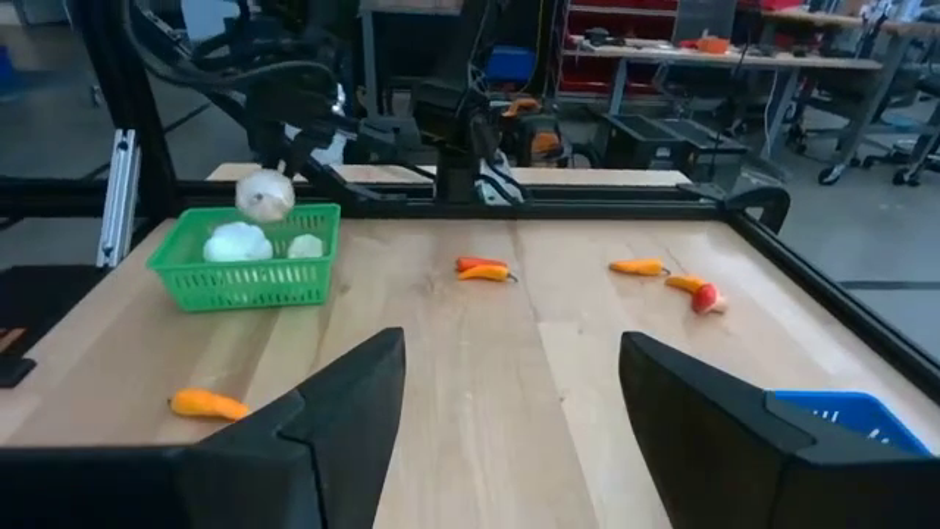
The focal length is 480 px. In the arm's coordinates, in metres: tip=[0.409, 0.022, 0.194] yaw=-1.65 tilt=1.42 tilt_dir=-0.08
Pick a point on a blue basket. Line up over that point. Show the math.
Blue basket: pixel (849, 409)
Spot straight below the gripper: below the image
Gap right in the image ≈ 0.228 m
Gap up in the image ≈ 0.130 m
Image right, in the arm's axes = (cos(yaw), sin(yaw)) = (cos(-1.65), sin(-1.65)) = (-0.079, -0.997)
Image up, in the arm's axes = (-sin(yaw), cos(yaw)) = (0.997, -0.079)
Move = gap right * image right + gap up * image up = 0.228 * (-0.079, -0.997) + 0.130 * (0.997, -0.079) = (0.112, -0.238) m
New position = tip + move = (0.409, 0.022) + (0.112, -0.238) = (0.521, -0.216) m
Length of the move = sqrt(0.112^2 + (-0.238)^2) = 0.263 m
Lined up before the move (within 0.02 m)? 0.263 >= 0.02, so no
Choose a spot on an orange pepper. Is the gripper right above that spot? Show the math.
Orange pepper: pixel (491, 272)
Spot straight below the gripper: below the image
Gap right in the image ≈ 0.007 m
Gap up in the image ≈ 0.340 m
Image right, in the arm's axes = (cos(yaw), sin(yaw)) = (cos(-1.65), sin(-1.65)) = (-0.079, -0.997)
Image up, in the arm's axes = (-sin(yaw), cos(yaw)) = (0.997, -0.079)
Move = gap right * image right + gap up * image up = 0.007 * (-0.079, -0.997) + 0.340 * (0.997, -0.079) = (0.338, -0.034) m
New position = tip + move = (0.409, 0.022) + (0.338, -0.034) = (0.747, -0.012) m
Length of the move = sqrt(0.338^2 + (-0.034)^2) = 0.340 m
Lined up (within 0.02 m)? 0.340 >= 0.02, so no
